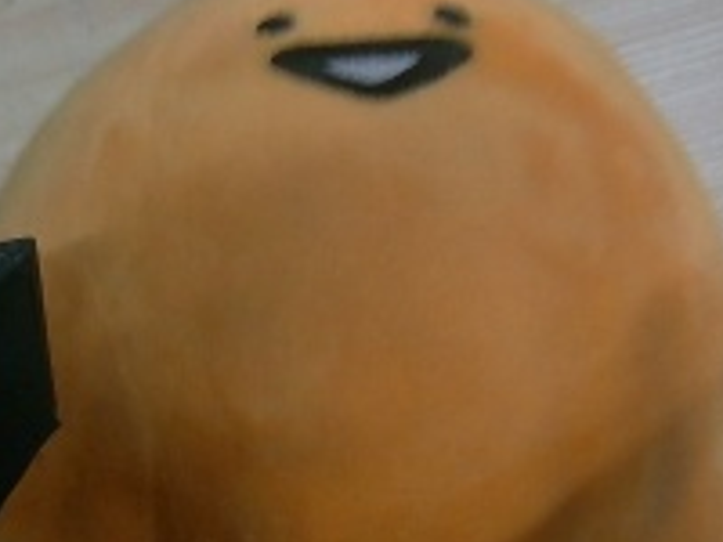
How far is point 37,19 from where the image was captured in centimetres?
23.1

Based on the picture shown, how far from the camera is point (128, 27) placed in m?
0.23

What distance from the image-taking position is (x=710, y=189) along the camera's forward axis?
0.20 metres

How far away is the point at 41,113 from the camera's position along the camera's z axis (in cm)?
21.8

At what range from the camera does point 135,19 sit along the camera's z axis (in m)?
0.23
